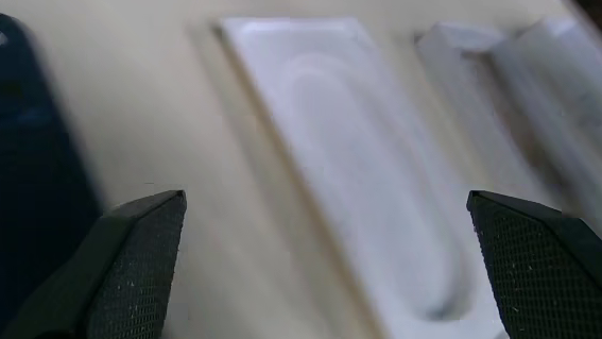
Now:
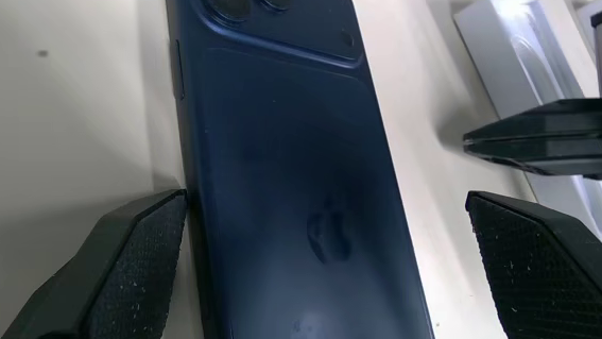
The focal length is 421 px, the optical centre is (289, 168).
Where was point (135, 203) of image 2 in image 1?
on the gripper
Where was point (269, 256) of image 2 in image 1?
out of view
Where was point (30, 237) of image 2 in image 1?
out of view
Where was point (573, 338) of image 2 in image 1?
on the gripper
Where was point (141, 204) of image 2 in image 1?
on the gripper
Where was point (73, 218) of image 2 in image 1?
out of view
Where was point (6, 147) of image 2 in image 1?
out of view
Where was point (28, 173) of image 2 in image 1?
out of view
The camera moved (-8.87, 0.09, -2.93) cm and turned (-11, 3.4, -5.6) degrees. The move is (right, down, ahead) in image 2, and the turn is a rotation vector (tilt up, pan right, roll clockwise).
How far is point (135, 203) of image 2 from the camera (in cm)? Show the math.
In image 1: it moves with the camera, so can't triangulate
Depth ≈ 8.3 cm
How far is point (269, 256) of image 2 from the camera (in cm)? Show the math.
In image 1: out of view, so can't triangulate
Depth ≈ 10.4 cm
